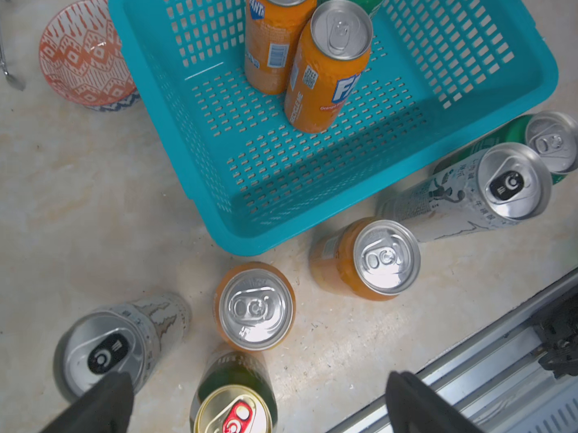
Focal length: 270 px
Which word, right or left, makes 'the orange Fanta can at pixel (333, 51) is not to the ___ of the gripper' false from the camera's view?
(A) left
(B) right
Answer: (B)
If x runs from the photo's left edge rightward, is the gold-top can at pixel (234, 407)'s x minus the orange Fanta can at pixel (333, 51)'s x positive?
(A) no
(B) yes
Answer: (A)
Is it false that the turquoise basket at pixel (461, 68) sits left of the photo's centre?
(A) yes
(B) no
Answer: (A)
